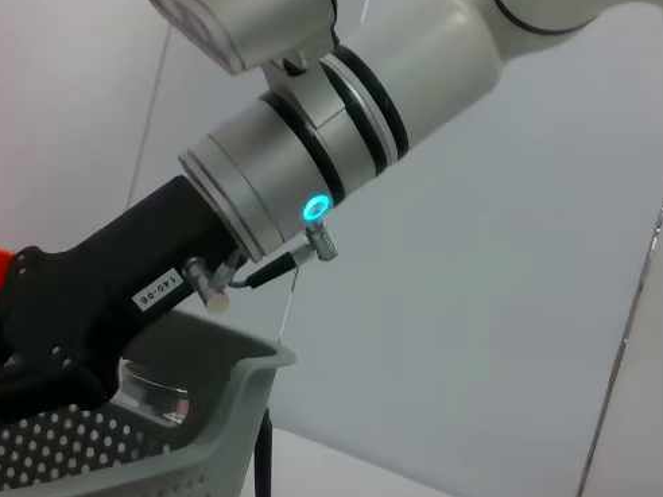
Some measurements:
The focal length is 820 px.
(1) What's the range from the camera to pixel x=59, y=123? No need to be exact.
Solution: about 0.59 m
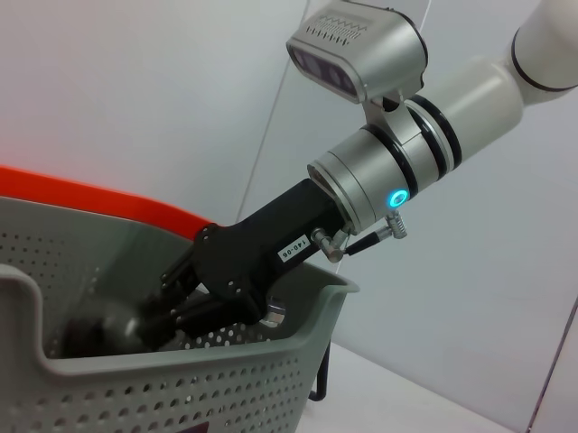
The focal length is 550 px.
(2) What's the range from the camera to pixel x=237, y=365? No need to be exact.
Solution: about 0.30 m
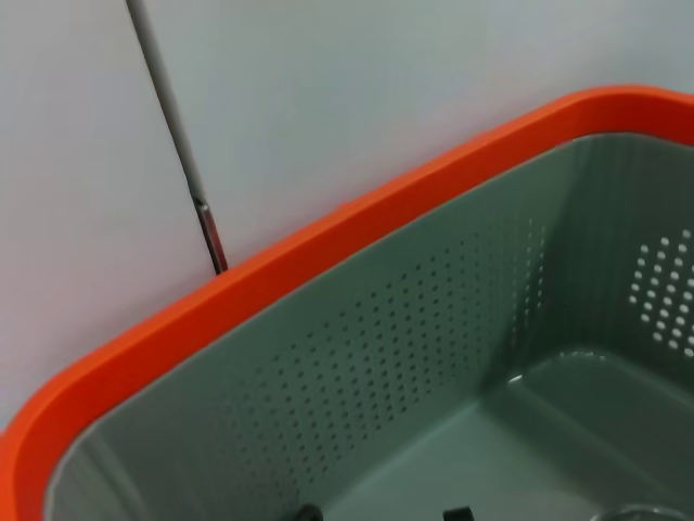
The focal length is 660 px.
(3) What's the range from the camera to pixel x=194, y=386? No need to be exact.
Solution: about 0.29 m
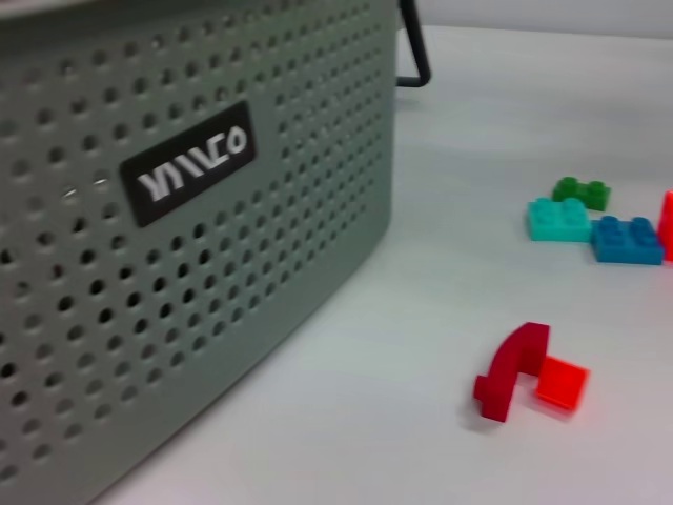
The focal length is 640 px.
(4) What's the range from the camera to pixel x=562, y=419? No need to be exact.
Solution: about 0.25 m
